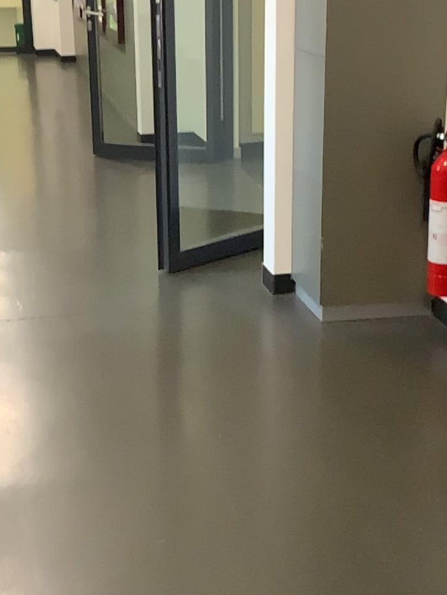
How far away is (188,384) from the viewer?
358cm

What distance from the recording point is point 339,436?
3218mm

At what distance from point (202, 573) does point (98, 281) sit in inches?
90.1

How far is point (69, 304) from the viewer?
4.32 m

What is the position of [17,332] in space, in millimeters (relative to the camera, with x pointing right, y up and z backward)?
(-819, -140, -4018)

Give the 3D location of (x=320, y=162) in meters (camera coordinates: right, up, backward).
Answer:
(0.39, 0.54, -4.00)

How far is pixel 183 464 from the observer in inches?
120

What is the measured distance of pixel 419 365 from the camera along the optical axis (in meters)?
3.76

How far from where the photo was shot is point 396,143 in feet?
12.9

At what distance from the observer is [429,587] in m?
2.48

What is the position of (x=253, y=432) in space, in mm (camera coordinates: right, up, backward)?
(98, -429, -3247)

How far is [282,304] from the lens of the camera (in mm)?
4376

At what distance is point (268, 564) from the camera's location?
2.57 metres
